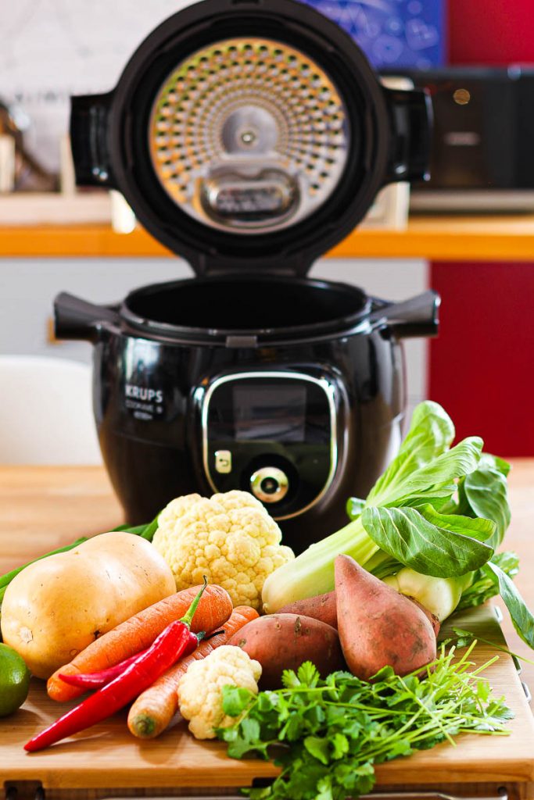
**Question:** Can you tell whether the perforated inner lid at column 248, row 134 is broader than 0.088 m? Format: JSON
**Answer:** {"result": true}

**Question:** What is the distance between the camera and the green leafy vegetable at column 419, row 524? [metres] Format: JSON
**Answer:** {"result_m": 1.28}

**Question:** wondering how long the red chili pepper at column 122, row 684 is
[metres] Format: JSON
**Answer:** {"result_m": 0.18}

**Question:** I'm curious how wide the red chili pepper at column 122, row 684 is. [metres] Format: JSON
**Answer:** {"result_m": 0.02}

**Question:** Can you tell me whether the red chili pepper at column 122, row 684 or the perforated inner lid at column 248, row 134 is closer to the camera? Format: JSON
**Answer:** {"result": "red chili pepper"}

